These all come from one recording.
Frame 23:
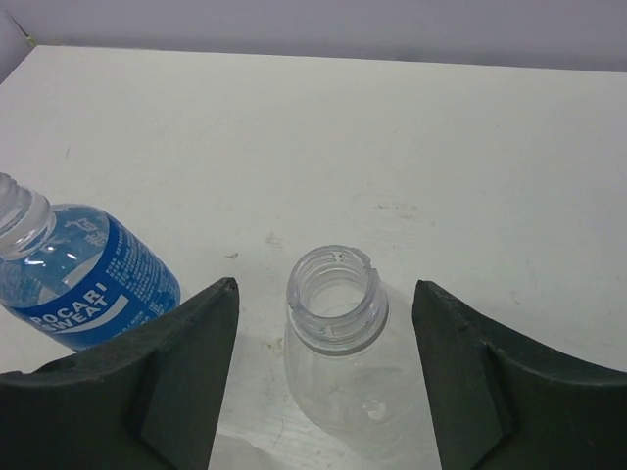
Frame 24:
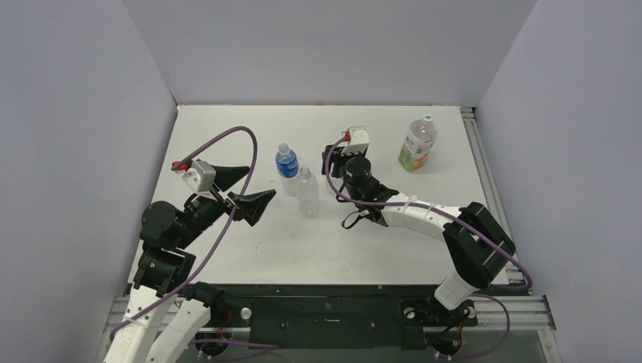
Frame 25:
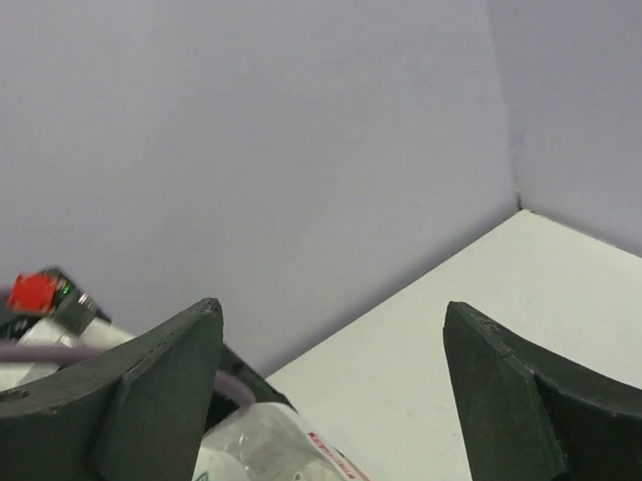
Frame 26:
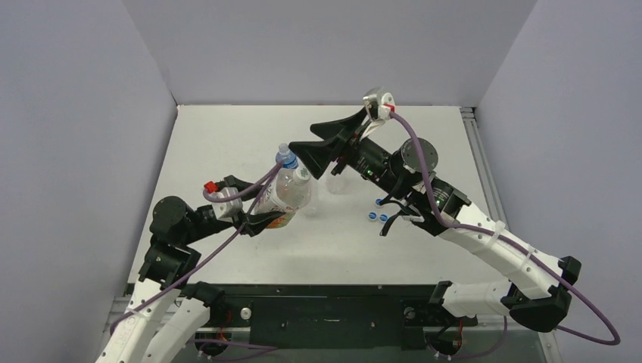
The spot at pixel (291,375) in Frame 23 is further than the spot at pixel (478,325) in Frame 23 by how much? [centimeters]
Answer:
21.9 cm
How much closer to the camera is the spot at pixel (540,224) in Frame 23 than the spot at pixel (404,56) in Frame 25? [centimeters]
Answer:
37.2 cm
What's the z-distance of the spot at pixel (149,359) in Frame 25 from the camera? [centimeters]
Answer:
9.4 cm
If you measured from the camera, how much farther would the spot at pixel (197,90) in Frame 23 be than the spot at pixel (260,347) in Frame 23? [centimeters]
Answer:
18.6 cm
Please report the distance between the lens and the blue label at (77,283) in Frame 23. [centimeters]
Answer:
19.0 cm
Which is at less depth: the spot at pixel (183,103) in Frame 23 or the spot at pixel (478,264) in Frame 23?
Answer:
the spot at pixel (478,264) in Frame 23
